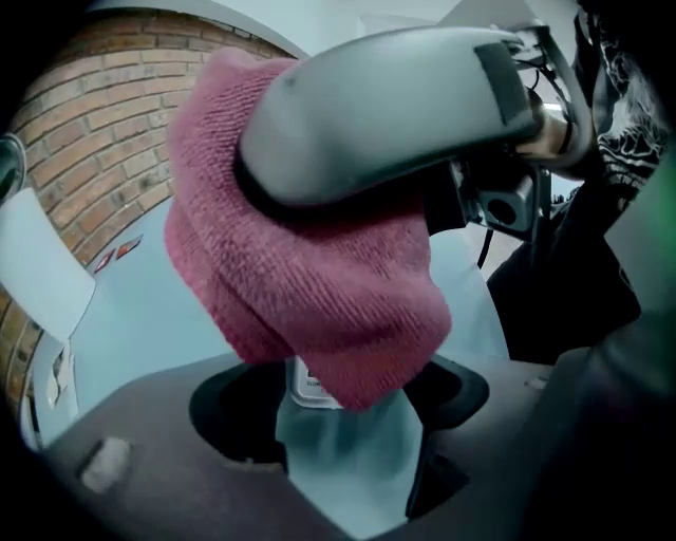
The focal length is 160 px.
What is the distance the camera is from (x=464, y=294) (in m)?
0.150

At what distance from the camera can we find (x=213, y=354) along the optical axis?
0.087 m

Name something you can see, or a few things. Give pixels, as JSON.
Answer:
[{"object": "cloth", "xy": [305, 297]}]

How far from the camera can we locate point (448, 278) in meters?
0.160

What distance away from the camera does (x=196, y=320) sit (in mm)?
102

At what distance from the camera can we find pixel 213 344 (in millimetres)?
91

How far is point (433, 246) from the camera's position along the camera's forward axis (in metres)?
0.187

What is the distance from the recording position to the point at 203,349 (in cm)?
8.8

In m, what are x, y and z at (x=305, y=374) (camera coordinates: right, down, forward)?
(-0.019, 0.057, 0.074)

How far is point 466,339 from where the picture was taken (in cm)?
11.8
